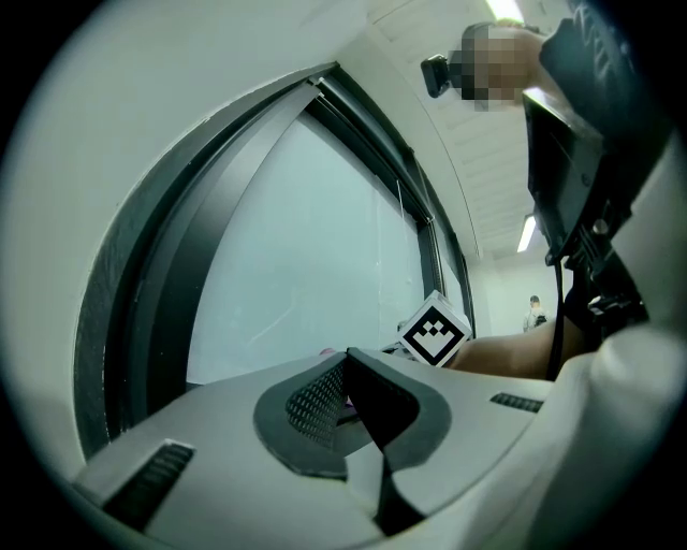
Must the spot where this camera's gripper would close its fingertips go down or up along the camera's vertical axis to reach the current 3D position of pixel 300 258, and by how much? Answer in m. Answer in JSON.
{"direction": "up", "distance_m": 0.084}

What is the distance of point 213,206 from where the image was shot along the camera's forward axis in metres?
0.12

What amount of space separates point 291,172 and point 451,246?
235.4 centimetres

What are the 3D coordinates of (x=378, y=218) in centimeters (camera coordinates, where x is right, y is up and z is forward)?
(11.7, 19.8, 54.5)

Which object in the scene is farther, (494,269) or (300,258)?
(494,269)

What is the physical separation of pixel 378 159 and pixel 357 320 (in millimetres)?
582

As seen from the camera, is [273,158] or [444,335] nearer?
[444,335]

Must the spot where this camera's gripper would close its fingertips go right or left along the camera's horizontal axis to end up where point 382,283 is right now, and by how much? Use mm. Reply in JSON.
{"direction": "right", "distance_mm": 106}

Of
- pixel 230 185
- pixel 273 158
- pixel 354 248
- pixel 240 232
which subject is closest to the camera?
pixel 230 185

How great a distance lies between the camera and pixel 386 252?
537 millimetres

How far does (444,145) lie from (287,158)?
1.58 metres

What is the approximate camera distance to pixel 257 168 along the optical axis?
6.48 inches

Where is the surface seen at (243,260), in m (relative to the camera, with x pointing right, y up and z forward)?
(-0.151, 0.021, 0.216)

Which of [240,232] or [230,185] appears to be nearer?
[230,185]

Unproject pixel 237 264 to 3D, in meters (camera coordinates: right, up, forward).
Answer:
(-0.155, 0.015, 0.210)

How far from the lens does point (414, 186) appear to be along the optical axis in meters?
0.65

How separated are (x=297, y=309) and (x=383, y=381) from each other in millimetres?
218

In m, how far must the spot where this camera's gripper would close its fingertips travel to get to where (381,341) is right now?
0.35

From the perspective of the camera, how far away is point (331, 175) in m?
0.41

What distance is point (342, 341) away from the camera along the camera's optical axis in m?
0.32

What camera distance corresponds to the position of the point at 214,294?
178 mm

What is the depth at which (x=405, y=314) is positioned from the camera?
0.55 meters

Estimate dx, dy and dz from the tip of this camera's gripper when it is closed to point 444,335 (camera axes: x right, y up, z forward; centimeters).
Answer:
(10.3, -1.5, 4.8)

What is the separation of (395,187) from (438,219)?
130.4 cm

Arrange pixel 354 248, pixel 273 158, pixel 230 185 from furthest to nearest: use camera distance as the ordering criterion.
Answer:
1. pixel 354 248
2. pixel 273 158
3. pixel 230 185

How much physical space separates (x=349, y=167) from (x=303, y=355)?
0.56 m

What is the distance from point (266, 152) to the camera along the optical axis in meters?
0.18
